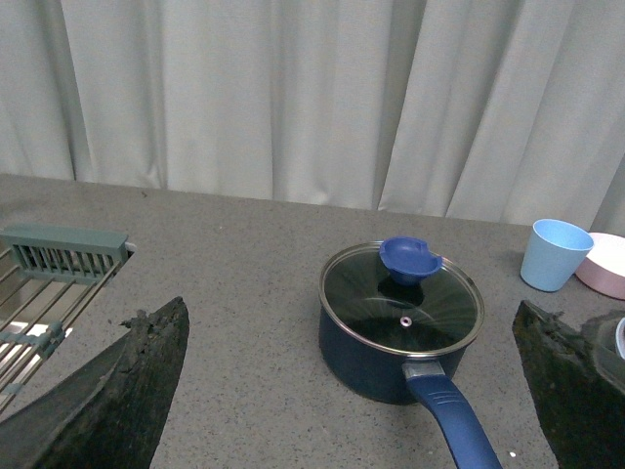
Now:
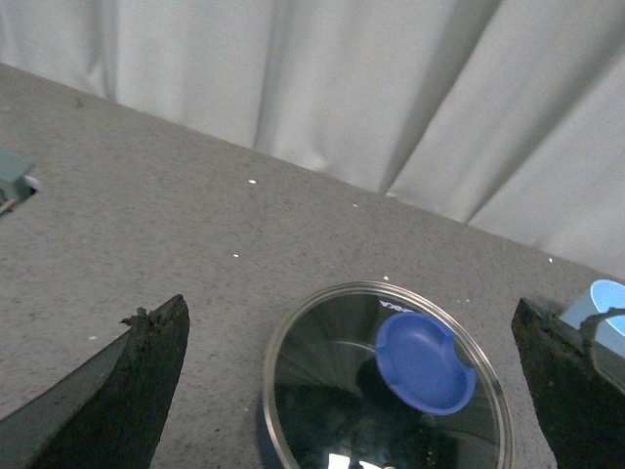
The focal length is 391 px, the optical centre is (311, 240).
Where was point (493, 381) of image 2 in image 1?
[466, 278]
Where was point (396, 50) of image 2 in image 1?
[357, 106]
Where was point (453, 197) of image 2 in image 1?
[428, 199]
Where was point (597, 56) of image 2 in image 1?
[486, 79]
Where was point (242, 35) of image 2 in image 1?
[253, 122]
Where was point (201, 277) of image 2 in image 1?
[260, 279]
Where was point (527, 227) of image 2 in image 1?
[489, 207]
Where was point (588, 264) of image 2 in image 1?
hidden
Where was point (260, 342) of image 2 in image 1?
[310, 308]
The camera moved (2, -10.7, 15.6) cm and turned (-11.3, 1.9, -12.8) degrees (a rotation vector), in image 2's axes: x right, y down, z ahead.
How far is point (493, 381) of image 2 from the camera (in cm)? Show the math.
Match in image 1: (466, 278)
Lens distortion: small
With the camera's turn undone = (466, 278) rotated by (11.3, -1.9, 12.8) degrees = (447, 233)
Disparity in y = 233 - 381 = -148 px
Pixels from centre = 233 - 240 = -7 px
Depth = (focal length * move down - pixels from centre * move ahead) / disparity = (391 * (-10.7) - (-7) * 15.6) / (-148) = (-4183.7 - (-109.2)) / (-148) = -4074.5 / (-148) = 27.5 cm
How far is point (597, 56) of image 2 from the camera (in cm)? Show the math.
Match in image 1: (486, 79)
Lens distortion: small
With the camera's turn undone = (486, 79) rotated by (11.3, -1.9, 12.8) degrees = (529, 31)
Disparity in x = 529 - 597 = -68 px
Pixels from centre = 529 - 311 = 218 px
Depth = (focal length * move right - pixels from centre * move ahead) / disparity = (391 * 2 - 218 * 15.6) / (-68) = (782 - 3400.8) / (-68) = -2618.8 / (-68) = 38.5 cm
